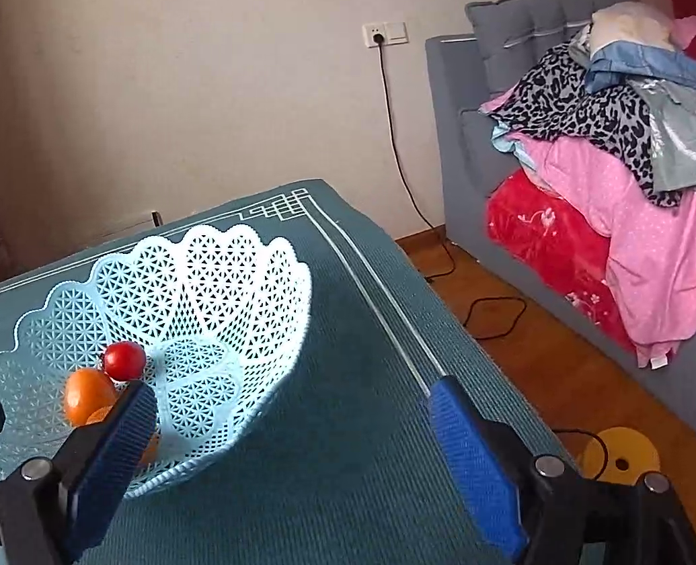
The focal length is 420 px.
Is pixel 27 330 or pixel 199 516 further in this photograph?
pixel 27 330

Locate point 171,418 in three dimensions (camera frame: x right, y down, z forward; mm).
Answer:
(-99, 79, 212)

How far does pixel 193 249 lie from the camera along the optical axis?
0.940 feet

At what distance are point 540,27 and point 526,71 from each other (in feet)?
0.744

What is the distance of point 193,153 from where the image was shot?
127.6cm

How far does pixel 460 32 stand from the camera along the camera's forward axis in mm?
1436

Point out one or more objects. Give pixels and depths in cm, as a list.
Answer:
- yellow disc [623, 455]: 77.1 cm
- wooden floor [565, 365]: 110.3 cm
- basket [229, 300]: 27.4 cm

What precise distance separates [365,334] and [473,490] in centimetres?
18.2

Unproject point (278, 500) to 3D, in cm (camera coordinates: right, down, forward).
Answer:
(-3.0, 10.2, 17.1)

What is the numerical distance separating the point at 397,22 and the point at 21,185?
149.3cm

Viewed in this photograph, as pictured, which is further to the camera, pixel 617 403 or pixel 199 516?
pixel 617 403

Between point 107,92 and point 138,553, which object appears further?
point 107,92

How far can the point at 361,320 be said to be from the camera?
10.94 inches

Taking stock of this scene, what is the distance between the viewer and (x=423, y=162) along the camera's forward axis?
1635mm

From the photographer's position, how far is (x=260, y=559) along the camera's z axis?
14.4cm

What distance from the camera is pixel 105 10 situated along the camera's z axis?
3.066 ft

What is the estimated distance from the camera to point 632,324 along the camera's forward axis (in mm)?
898
